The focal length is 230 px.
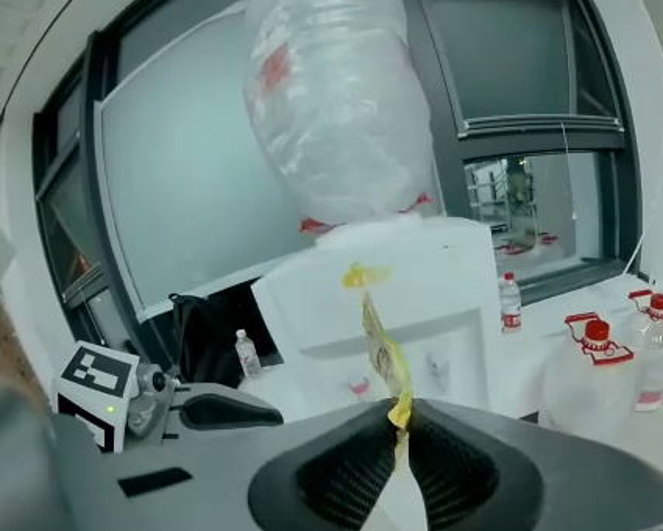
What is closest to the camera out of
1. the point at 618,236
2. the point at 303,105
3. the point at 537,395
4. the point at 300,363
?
the point at 303,105

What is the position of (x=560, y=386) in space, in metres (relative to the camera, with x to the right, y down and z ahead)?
(0.604, 0.336, 0.394)

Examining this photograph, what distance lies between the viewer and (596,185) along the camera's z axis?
28.60 inches

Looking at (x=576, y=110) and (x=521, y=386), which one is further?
(x=576, y=110)

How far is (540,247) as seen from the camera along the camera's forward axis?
3.767 ft

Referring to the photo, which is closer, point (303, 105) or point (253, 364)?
point (303, 105)

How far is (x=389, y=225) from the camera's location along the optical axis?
299mm

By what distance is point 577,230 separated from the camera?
0.937 metres

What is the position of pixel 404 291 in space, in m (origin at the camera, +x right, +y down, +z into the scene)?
(0.083, 0.030, 0.260)

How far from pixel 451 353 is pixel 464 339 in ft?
0.098

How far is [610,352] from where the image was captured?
283mm

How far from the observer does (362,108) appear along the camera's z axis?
23.5 centimetres

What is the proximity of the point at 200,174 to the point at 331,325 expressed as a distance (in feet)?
3.443

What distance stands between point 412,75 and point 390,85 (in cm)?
6.7

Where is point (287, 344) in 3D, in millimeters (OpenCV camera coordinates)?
(-61, 104, 314)

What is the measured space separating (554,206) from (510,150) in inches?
32.89

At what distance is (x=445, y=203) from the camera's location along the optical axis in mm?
750

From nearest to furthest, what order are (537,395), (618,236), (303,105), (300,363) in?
(303,105)
(300,363)
(537,395)
(618,236)

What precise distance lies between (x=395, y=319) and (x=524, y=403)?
62.5cm

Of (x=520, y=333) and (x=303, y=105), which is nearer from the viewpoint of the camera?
(x=303, y=105)

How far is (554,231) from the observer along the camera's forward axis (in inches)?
42.87

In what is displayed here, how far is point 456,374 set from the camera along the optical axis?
303 millimetres

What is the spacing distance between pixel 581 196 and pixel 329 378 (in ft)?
5.339
